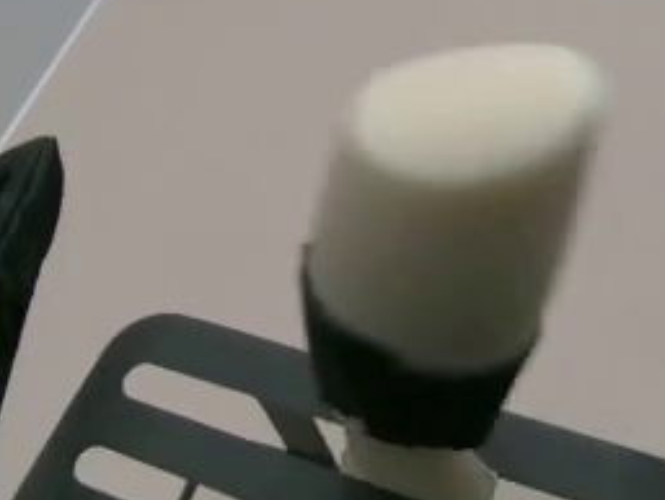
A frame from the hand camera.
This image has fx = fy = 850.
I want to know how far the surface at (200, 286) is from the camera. about 0.483 m
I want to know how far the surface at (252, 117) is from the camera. about 0.574 m
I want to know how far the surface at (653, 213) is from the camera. about 0.406 m
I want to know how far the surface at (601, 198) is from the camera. about 0.422 m
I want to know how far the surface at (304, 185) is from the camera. about 0.509 m
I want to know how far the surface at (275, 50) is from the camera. about 0.614 m
